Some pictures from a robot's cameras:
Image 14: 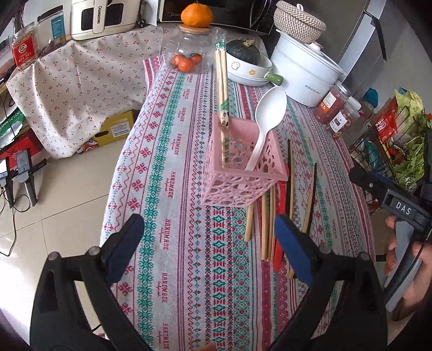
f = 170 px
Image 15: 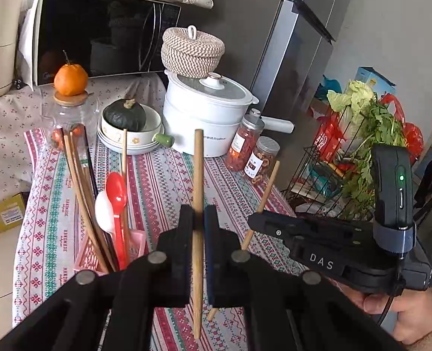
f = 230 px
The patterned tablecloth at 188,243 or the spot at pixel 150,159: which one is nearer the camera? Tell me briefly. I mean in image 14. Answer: Closer: the patterned tablecloth at 188,243
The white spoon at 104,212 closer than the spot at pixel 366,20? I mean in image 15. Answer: yes
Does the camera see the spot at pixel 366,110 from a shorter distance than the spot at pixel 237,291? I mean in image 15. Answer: no
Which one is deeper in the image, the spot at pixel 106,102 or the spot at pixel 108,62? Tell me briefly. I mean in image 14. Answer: The spot at pixel 106,102 is farther.
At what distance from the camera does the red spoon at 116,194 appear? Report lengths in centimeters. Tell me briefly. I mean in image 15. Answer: 24.6 cm from the camera.
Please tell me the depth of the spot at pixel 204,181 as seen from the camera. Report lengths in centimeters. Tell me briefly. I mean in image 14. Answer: Roughly 22.4 cm from the viewpoint.
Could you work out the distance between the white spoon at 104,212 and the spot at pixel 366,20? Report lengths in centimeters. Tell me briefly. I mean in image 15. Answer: 321.5 cm
